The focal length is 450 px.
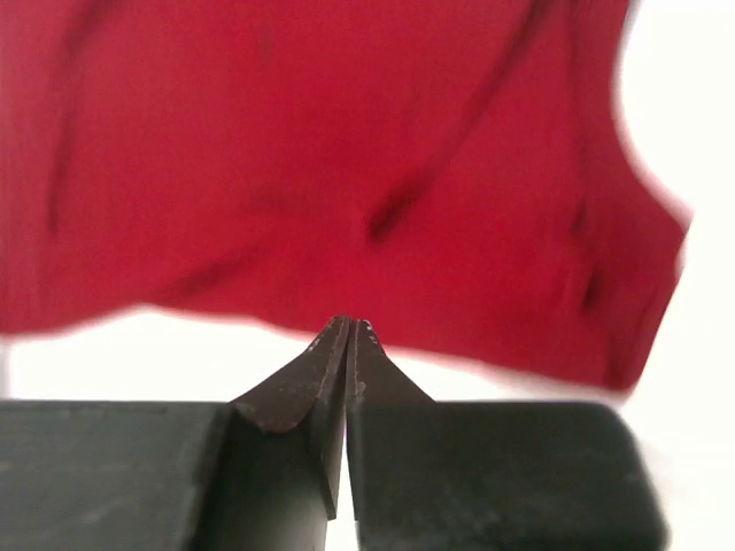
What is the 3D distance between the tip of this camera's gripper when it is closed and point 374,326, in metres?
0.131

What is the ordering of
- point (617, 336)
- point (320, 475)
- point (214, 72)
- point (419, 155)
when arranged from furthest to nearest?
point (214, 72)
point (419, 155)
point (617, 336)
point (320, 475)

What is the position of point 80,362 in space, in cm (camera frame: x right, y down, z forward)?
(-27.7, 7.7, 43.0)

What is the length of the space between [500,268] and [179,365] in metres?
0.266

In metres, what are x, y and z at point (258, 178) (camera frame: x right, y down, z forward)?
(-0.078, -0.075, 0.323)

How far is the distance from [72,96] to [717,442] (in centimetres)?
56.1

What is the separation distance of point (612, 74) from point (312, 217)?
18.6 centimetres

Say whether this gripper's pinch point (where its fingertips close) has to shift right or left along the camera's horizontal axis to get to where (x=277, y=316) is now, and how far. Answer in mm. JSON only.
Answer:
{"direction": "left", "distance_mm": 57}

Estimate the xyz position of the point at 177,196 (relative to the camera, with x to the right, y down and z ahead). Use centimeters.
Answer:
(-15.5, -7.0, 36.4)

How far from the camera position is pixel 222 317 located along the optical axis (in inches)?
13.43

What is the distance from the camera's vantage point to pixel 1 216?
502mm

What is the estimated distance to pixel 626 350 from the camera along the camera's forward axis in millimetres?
213

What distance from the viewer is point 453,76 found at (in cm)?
25.4

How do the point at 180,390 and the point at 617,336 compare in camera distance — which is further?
the point at 180,390

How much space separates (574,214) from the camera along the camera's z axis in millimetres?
220

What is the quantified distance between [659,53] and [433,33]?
11.7 centimetres

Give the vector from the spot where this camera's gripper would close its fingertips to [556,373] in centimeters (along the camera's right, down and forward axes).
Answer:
(10.2, 3.0, 7.8)

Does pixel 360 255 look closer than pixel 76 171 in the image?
Yes

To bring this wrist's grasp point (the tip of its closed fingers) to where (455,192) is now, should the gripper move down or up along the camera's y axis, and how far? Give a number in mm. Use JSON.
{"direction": "up", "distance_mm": 67}

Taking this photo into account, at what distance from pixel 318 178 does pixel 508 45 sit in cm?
13.6

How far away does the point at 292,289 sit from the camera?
0.309 metres

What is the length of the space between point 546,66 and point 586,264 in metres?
0.103

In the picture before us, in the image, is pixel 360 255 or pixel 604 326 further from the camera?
pixel 360 255

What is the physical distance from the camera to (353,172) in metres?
0.286

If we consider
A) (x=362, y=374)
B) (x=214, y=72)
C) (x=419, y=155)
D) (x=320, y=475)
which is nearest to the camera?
(x=320, y=475)

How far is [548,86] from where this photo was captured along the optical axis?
226 millimetres

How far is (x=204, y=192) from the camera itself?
34.9cm
